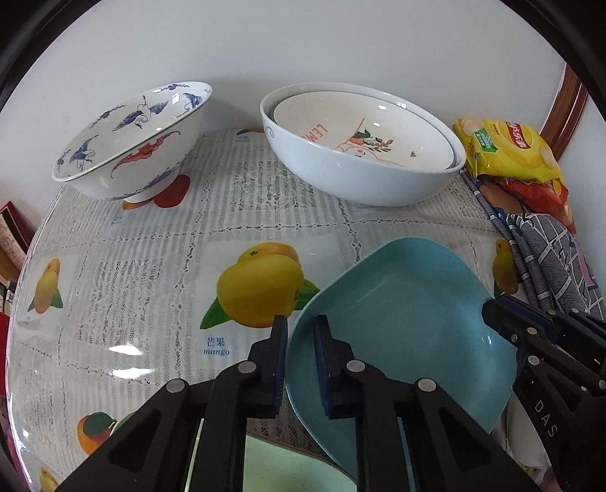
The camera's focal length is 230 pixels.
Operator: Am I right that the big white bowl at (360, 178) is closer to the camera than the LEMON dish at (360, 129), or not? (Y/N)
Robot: Y
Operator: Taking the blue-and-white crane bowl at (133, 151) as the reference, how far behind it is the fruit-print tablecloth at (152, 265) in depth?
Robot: 40 millimetres
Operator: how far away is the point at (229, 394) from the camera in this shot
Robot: 62 millimetres
